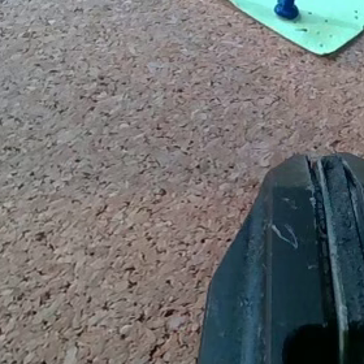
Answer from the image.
Depth check: is the blue pushpin at (288,0) in front of the point at (352,297) from the camera's point of view? no
What's the 3D distance the blue pushpin at (288,0) to the point at (351,36) in cm? A rough figure will do. Just the number. 2
Along the viewing direction, how far away is the point at (290,35) in cm? A rough figure will do. Just the number. 14
From where this photo was taken, how far away is the point at (138,279) in cm? A rough figure will do. Just the number. 10
Say the depth of the point at (314,208). (Unit: cm) A rough figure will do. Just the number. 7
How much further from the camera does the point at (40,57) appear to be than the point at (11,312) in cm? A rough figure will do. Just the number. 4
How far is the point at (351,36) from where the picture was taken in cm? A rough figure will do. Just the number. 14
